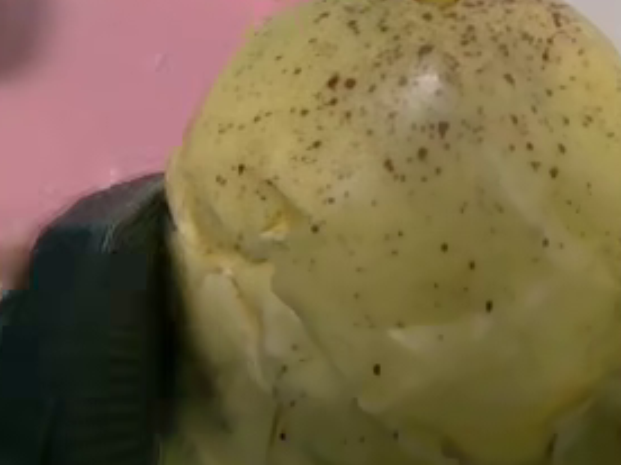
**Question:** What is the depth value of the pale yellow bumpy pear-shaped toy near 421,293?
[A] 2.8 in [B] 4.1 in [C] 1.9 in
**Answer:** [A] 2.8 in

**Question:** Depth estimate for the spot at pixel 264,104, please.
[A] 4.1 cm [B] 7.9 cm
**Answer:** [B] 7.9 cm

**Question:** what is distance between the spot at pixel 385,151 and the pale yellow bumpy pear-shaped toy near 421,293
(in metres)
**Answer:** 0.012 m.

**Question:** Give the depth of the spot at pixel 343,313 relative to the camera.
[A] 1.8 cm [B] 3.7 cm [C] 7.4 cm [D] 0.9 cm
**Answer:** [C] 7.4 cm

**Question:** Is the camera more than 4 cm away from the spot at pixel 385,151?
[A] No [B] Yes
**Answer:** [B] Yes

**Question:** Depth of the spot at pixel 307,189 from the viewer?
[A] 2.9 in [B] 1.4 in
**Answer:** [A] 2.9 in

